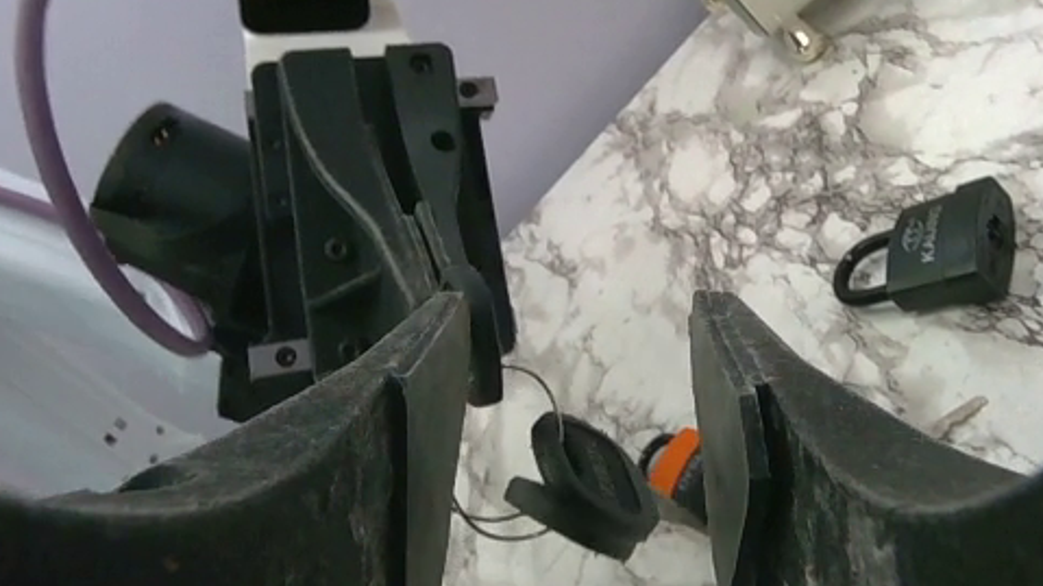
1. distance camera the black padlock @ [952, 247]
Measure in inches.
14.4 inches
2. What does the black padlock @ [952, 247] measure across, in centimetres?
4.8 centimetres
